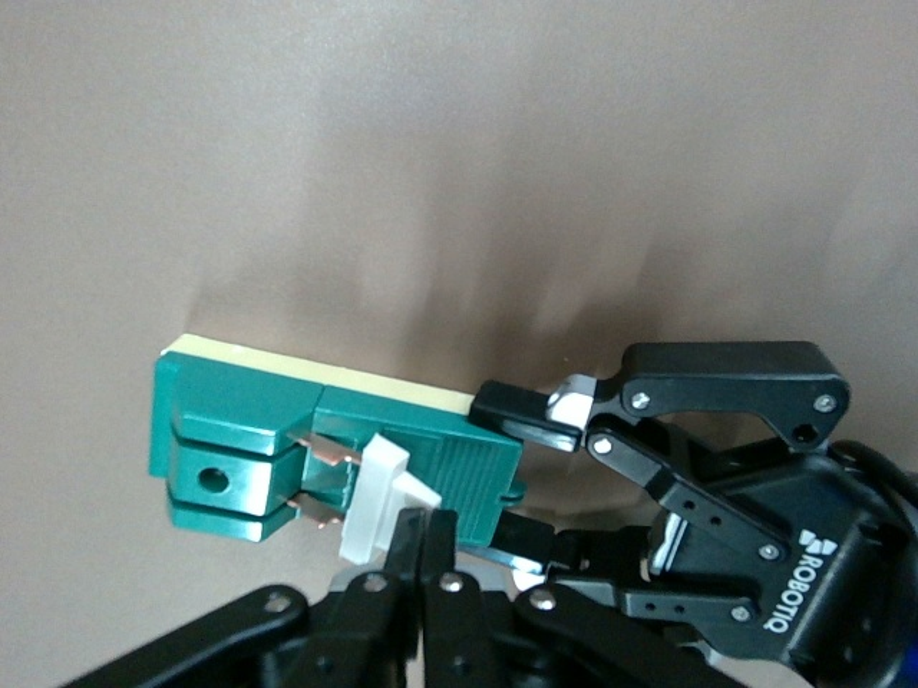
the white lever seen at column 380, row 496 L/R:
left
